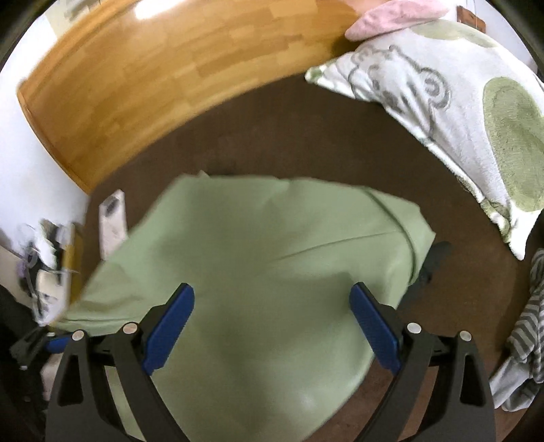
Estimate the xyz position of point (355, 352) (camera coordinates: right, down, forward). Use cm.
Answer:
(5.5, 8.2, 10.9)

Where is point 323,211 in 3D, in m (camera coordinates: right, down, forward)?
(0.042, -0.011, 0.164)

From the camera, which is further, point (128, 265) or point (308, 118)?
point (308, 118)

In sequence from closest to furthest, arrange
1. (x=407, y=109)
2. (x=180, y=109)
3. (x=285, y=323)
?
(x=285, y=323) → (x=407, y=109) → (x=180, y=109)

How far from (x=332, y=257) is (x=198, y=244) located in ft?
0.381

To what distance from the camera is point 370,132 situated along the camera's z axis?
33.2cm

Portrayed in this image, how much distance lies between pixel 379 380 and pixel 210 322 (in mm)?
204

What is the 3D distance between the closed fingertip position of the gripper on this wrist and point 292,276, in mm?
22

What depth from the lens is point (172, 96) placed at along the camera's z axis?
40.9 centimetres

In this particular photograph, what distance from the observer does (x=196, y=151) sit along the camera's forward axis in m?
0.397

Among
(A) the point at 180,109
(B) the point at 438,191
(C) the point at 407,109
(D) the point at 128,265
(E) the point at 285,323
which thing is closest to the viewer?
(E) the point at 285,323

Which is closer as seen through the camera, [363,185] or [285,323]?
[285,323]

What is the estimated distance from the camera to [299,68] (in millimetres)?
470

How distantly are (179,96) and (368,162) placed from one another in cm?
46.2

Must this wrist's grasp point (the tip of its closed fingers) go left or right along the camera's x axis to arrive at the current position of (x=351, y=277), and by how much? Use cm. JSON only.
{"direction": "right", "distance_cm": 5.5}

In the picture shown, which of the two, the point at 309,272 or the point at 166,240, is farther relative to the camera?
the point at 166,240

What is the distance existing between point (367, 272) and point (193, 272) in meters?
0.140

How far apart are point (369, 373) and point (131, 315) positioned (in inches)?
10.20

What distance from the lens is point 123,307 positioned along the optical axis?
15.4 cm

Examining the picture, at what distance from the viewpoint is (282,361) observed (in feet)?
0.377

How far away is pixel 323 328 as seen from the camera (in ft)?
0.400

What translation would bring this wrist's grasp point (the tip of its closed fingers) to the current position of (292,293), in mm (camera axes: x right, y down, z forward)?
(14, 11, 11)

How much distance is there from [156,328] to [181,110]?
1.762 feet

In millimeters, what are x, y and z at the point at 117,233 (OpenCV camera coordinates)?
(-311, 17, 343)

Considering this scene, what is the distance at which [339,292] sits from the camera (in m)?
0.131

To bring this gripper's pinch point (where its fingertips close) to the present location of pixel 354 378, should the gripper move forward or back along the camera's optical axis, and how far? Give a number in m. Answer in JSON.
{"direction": "back", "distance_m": 0.030}

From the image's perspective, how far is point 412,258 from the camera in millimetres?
131
